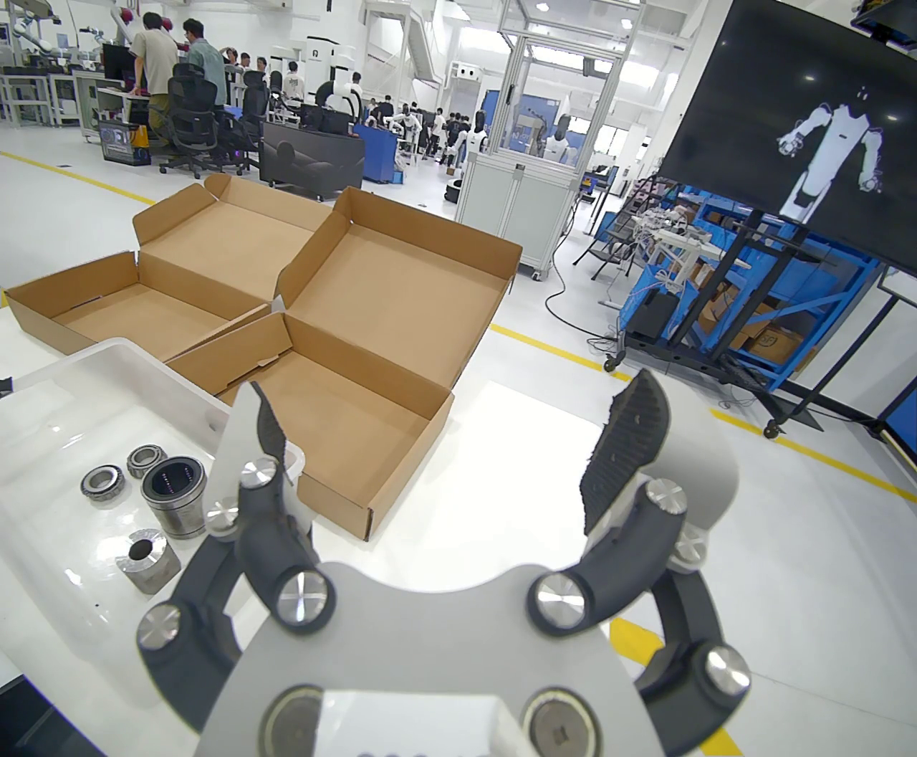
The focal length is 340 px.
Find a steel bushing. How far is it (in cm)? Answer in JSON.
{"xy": [173, 484], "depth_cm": 31.7}
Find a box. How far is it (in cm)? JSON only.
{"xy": [231, 229], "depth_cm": 66.0}
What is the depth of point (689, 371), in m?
2.222
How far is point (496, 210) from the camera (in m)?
2.872
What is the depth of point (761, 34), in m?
1.137
